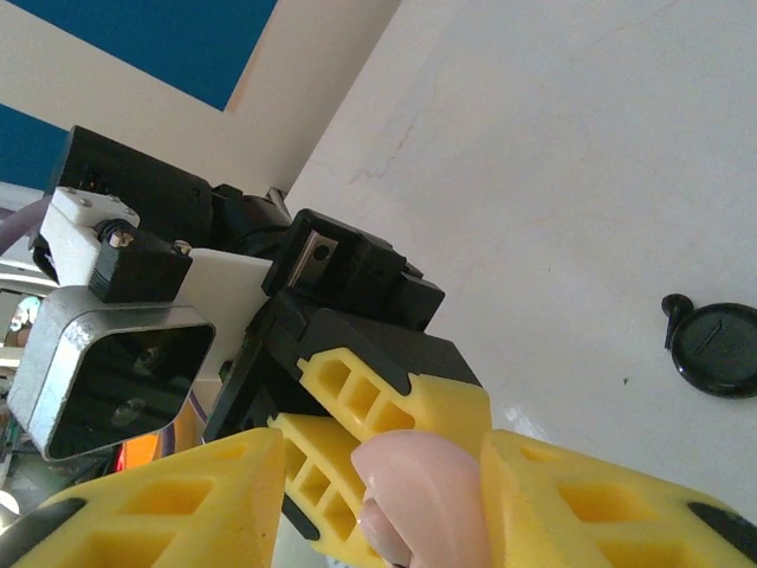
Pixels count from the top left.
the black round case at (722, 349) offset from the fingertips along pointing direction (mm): 126
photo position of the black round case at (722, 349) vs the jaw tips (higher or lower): higher
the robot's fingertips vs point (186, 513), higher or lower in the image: higher
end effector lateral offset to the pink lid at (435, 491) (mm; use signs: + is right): +10
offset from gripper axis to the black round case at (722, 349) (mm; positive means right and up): +173, -62
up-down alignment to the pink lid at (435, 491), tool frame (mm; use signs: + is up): -5
